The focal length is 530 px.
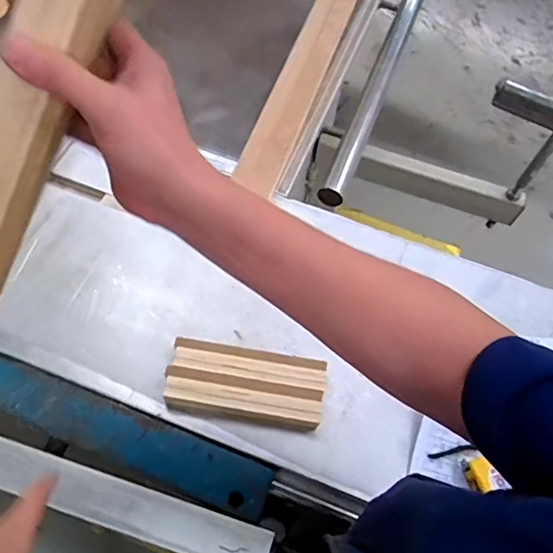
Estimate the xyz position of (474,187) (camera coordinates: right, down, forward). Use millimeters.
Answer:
(423, -189, 1123)

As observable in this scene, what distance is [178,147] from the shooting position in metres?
0.307

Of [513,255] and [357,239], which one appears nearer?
[357,239]

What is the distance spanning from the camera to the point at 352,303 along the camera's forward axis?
0.345m

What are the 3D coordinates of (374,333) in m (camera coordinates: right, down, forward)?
(0.065, 0.038, 0.351)

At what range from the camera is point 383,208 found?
1707mm

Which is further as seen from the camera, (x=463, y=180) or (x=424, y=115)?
(x=424, y=115)

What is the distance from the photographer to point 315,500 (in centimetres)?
61.2

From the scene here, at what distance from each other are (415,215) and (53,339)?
1.278m

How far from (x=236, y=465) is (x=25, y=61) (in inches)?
18.80

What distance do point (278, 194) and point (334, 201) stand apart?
108 millimetres

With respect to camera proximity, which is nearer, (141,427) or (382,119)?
(141,427)

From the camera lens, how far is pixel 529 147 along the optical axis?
1789 millimetres

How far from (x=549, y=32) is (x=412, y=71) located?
65.1cm

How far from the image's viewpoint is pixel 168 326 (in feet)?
2.254

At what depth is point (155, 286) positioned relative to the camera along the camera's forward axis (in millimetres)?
713

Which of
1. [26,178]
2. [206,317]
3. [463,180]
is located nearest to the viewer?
[26,178]

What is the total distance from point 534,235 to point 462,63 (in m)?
0.863

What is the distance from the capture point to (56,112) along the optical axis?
304 mm

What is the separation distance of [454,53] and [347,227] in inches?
66.77

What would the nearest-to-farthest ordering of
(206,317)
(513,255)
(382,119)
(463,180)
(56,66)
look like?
1. (56,66)
2. (206,317)
3. (463,180)
4. (513,255)
5. (382,119)

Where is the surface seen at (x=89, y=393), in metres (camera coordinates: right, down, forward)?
(-0.229, 0.143, 0.645)

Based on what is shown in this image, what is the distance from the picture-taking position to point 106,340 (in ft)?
2.216
